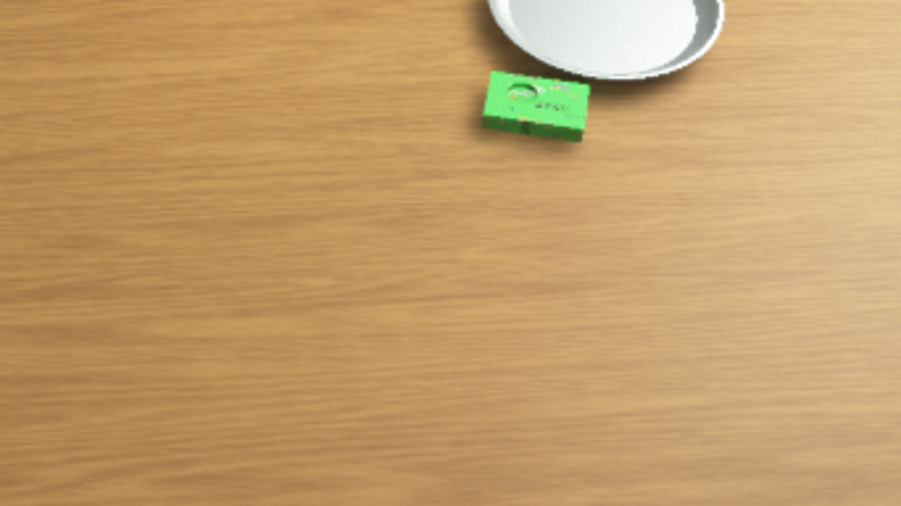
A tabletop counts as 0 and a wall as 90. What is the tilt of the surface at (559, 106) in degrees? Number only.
0
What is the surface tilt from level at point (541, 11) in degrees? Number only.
0
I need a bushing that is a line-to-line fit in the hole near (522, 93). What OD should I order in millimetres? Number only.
21
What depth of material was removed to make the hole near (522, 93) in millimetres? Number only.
4
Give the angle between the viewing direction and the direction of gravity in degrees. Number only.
38
